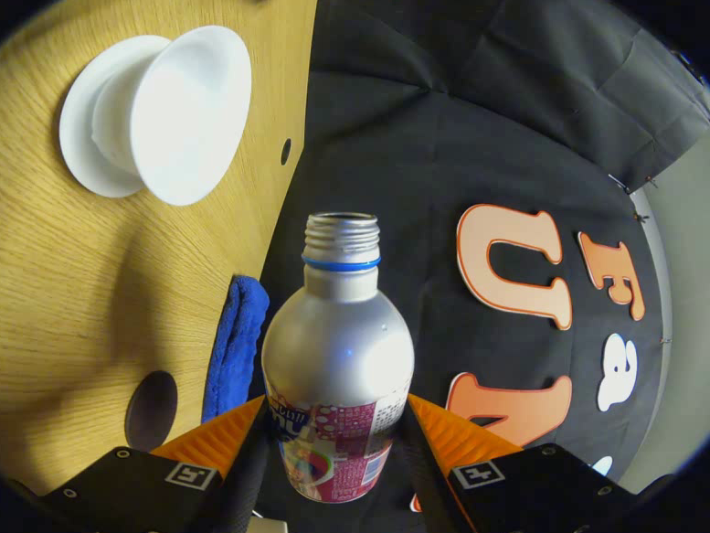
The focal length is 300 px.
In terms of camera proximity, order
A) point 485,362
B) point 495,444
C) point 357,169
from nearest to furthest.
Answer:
point 495,444, point 485,362, point 357,169

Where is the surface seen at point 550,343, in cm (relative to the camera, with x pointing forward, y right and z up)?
(54.7, 45.7, -19.7)

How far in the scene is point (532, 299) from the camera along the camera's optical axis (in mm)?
584

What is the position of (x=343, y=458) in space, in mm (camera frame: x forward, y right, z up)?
(101, -3, -94)

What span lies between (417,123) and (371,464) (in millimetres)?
834

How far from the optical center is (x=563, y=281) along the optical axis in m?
0.62

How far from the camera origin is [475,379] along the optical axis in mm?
500

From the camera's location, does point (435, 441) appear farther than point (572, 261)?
No

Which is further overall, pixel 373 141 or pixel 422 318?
pixel 373 141

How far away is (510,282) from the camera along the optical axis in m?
0.59

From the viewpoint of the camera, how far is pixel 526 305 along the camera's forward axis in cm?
57.5

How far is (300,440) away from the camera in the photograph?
0.10m

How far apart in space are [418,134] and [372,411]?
78.3 centimetres

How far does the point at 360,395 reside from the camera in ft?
0.30

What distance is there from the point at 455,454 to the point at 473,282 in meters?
0.55

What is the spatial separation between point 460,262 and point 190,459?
1.974ft

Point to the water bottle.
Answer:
(337,363)

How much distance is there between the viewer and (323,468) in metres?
0.10
